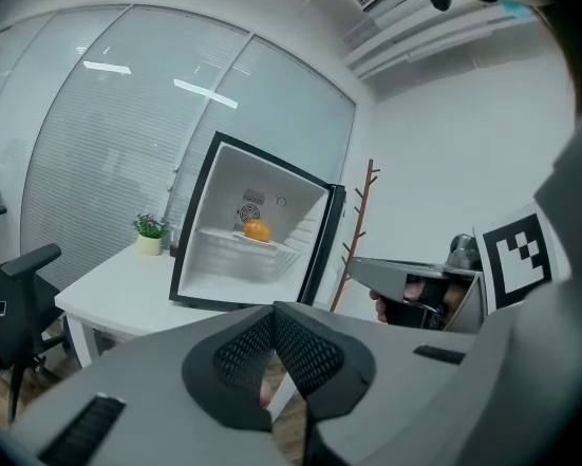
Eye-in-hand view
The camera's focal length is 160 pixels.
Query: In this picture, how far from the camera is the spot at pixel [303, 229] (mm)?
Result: about 594 millimetres
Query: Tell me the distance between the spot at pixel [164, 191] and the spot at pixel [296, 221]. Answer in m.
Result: about 0.696 metres
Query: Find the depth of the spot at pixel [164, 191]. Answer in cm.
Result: about 66.4 centimetres
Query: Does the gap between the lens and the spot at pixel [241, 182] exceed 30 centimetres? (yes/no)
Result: yes
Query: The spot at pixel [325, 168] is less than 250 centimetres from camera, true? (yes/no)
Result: yes
